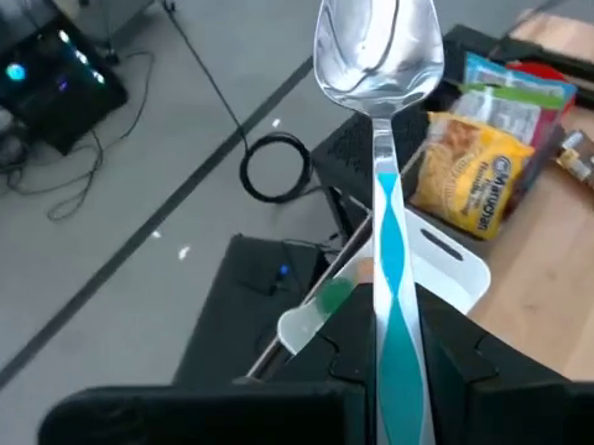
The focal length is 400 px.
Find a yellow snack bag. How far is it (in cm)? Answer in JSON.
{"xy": [477, 156], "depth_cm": 44.4}
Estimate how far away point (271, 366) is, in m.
0.438
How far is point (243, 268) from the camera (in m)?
0.955
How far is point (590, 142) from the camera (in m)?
0.517
